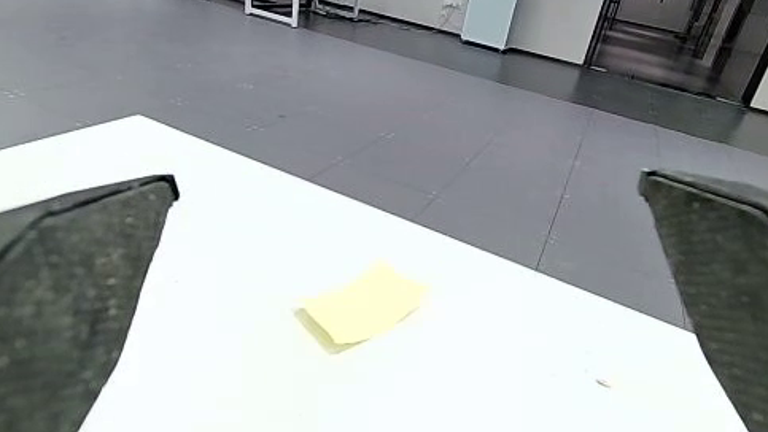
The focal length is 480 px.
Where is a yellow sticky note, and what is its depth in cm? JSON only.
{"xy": [366, 307], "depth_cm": 33.8}
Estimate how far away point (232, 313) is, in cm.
31.6
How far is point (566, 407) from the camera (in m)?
0.297
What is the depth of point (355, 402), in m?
0.272
